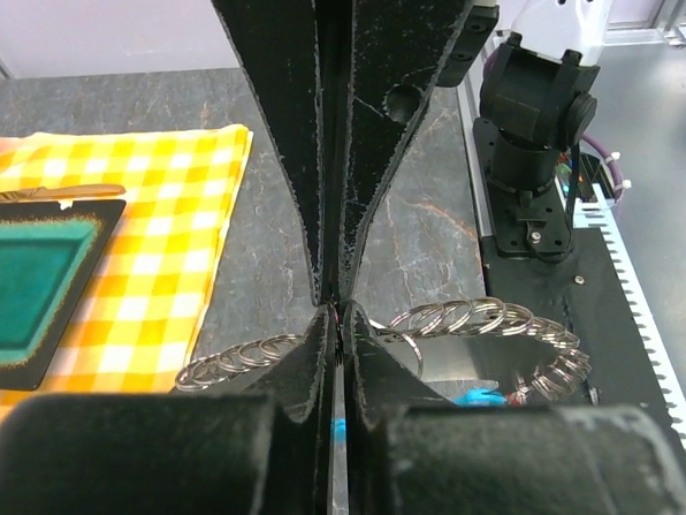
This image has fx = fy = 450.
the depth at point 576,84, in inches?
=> About 13.2 inches
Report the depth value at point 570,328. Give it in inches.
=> About 14.5 inches
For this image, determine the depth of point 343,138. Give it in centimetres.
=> About 10.6 centimetres
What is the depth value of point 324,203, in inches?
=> About 4.7 inches
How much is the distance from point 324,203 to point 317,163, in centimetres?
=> About 1.3 centimetres
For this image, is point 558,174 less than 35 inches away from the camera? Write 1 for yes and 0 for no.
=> 1
